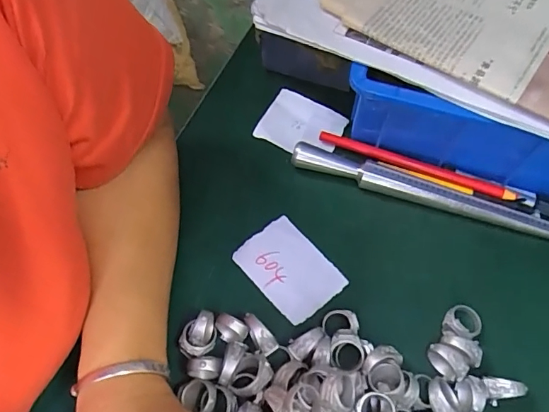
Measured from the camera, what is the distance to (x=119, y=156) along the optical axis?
0.269 m

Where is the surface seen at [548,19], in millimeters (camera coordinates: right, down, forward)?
(195, -132, 314)

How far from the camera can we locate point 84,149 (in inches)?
9.41

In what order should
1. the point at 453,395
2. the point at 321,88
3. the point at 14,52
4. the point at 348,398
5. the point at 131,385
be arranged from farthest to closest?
1. the point at 321,88
2. the point at 453,395
3. the point at 348,398
4. the point at 131,385
5. the point at 14,52

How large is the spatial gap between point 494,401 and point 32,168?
1.025 feet

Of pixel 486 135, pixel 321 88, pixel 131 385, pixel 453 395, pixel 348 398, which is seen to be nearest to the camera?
pixel 131 385

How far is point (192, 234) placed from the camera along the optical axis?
0.361 metres

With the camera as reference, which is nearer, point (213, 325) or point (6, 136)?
point (6, 136)

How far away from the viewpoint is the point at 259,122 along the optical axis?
406 millimetres

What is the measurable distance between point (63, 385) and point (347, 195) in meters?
0.255

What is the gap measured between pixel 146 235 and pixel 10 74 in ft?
0.454

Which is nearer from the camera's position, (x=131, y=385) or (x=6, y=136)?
(x=6, y=136)

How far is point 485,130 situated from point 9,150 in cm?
33.0

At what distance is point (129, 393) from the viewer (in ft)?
0.795

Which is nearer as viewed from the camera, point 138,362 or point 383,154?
point 138,362

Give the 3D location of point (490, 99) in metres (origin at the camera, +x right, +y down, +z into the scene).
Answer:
(0.147, -0.072, 0.300)

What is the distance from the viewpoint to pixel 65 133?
0.220 metres

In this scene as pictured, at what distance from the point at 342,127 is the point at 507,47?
144 mm

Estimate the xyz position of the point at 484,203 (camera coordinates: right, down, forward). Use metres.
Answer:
(0.168, -0.002, 0.355)

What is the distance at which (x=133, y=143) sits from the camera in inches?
10.88

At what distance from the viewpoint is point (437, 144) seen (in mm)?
373

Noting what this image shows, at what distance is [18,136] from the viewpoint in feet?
0.641
